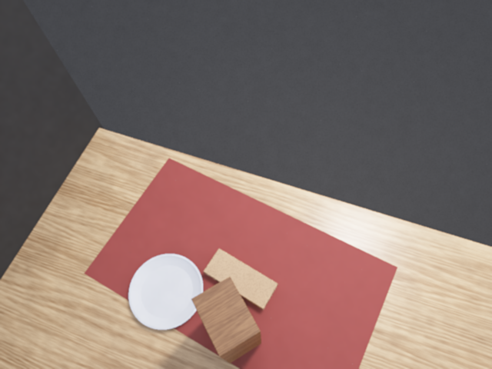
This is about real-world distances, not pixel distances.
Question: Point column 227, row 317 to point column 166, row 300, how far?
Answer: 10.1 in.

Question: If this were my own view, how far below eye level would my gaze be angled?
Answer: 63°.

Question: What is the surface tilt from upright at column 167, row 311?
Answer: 90°.

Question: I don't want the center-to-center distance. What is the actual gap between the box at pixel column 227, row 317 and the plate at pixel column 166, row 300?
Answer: 1.0 in.

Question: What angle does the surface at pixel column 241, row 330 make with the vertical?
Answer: 90°.

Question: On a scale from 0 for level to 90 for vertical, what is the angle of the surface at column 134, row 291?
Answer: 26°.

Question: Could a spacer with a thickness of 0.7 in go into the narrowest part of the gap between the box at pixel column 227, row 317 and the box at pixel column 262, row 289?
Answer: No.

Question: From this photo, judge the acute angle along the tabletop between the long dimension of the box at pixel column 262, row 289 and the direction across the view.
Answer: 32°.

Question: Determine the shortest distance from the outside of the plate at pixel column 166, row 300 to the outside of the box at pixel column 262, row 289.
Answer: 0.3 in.

